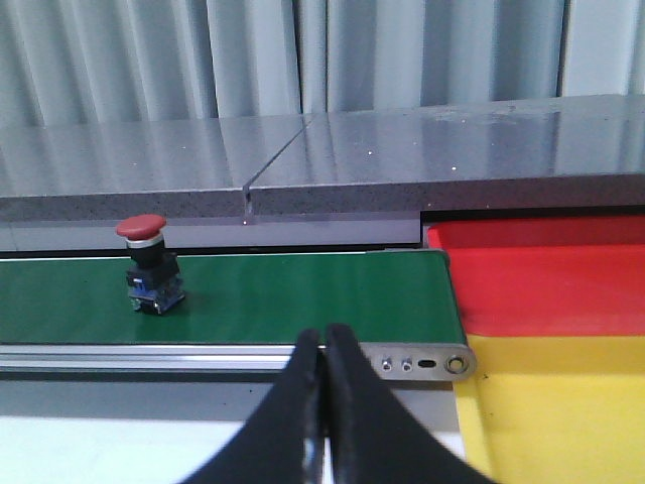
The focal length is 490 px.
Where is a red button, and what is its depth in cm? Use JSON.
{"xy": [142, 227], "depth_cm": 40.1}
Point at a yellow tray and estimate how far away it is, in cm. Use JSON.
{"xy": [551, 407], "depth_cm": 36.8}
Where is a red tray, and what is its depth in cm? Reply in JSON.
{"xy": [565, 276], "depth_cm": 54.7}
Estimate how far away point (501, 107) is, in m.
1.064
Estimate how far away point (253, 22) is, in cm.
115.2
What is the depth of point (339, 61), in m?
1.155
